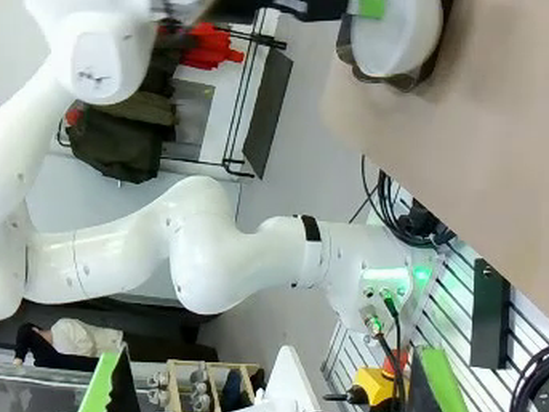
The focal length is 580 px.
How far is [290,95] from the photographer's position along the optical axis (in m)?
3.775

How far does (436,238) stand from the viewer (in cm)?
88.4

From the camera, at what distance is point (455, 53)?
2.167ft

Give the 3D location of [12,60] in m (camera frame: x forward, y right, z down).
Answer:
(3.740, -1.857, -1.033)

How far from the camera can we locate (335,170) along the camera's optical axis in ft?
9.891

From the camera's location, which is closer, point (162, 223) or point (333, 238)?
point (162, 223)

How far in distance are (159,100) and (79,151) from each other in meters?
0.707

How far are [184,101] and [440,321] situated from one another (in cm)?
357.6

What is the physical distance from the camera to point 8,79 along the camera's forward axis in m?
3.793

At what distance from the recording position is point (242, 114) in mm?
4273

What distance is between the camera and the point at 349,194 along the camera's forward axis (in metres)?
2.829

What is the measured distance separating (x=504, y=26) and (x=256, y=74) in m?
3.672

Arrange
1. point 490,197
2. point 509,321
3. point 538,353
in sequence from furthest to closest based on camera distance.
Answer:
point 509,321 > point 538,353 > point 490,197

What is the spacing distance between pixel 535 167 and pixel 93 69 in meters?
0.436

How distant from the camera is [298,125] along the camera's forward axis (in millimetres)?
3584

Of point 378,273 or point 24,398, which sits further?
point 24,398

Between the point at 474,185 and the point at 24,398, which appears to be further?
the point at 24,398

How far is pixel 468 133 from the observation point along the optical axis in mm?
628

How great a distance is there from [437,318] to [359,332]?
0.498ft

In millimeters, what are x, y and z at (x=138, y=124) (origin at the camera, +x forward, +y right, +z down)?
(4090, -981, -590)

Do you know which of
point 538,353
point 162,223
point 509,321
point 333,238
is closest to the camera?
point 538,353

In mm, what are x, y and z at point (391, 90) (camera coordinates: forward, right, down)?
(806, 167, -164)

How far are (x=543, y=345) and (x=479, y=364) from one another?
10.5 cm
